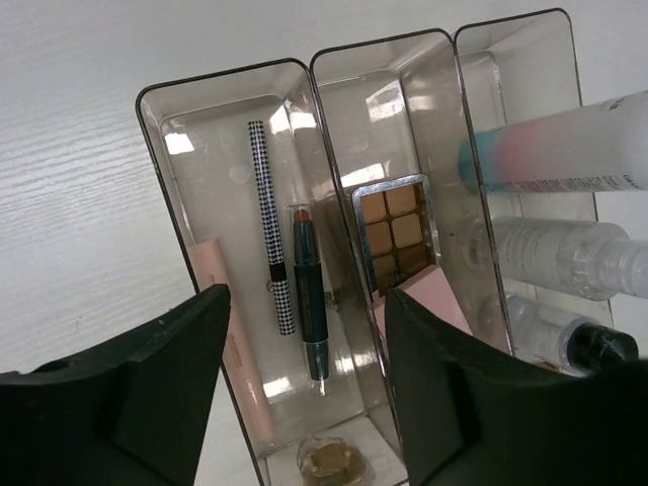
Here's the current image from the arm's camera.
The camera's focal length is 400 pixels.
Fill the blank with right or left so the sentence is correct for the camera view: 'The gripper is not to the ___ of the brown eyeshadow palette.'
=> right
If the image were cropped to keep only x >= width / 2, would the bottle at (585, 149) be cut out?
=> no
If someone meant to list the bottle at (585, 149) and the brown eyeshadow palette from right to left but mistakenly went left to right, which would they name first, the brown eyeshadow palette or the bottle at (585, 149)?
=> the brown eyeshadow palette
